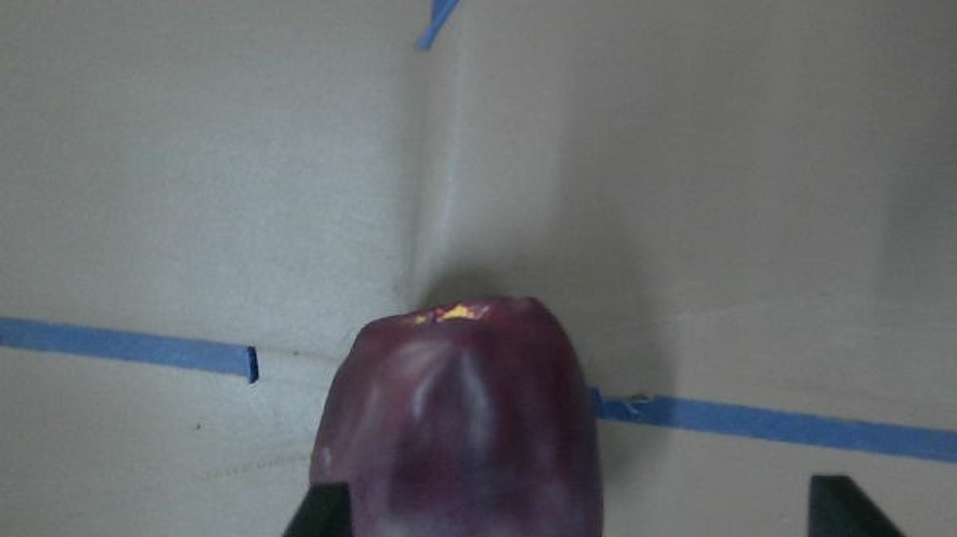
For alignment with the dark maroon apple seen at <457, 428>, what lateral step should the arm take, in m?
0.027 left
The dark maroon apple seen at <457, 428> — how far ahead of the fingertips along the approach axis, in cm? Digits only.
2.5
